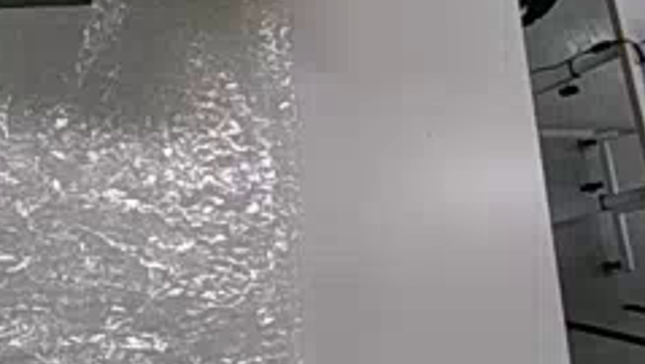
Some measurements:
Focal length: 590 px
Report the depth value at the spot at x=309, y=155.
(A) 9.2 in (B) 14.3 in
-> B
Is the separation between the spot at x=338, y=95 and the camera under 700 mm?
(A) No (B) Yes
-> B
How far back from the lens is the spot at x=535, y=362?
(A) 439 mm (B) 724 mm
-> A
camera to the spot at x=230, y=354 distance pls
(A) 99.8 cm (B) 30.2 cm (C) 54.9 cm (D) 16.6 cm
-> B
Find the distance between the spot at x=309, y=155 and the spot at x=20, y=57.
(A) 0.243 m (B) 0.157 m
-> B
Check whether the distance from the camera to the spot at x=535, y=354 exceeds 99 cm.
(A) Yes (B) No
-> B
